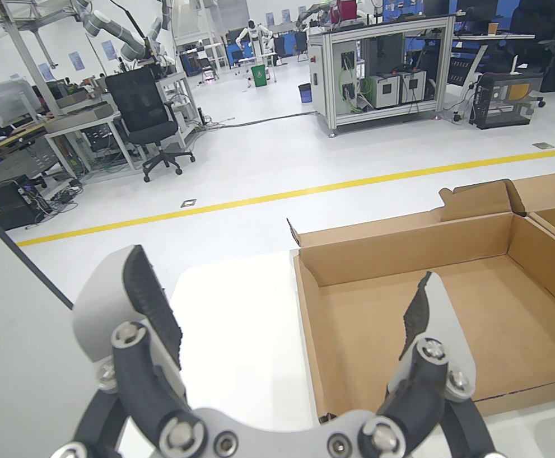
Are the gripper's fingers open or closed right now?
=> Open
How much farther away does point (329,95) sit than the cardboard box at (407,253)?
=> 2.44 meters
Are the camera and point (301,293) more than 0.7 meters apart? Reply YES or NO.
=> NO
What's the distance from my viewpoint to point (480,121)?
=> 2.56 meters
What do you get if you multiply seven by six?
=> Forty-two
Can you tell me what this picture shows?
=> A robot gripper is held near an empty cardboard box on a white surface, with a bright lab of workbenches, chairs and robot arms behind it.
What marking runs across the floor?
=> A long yellow stripe
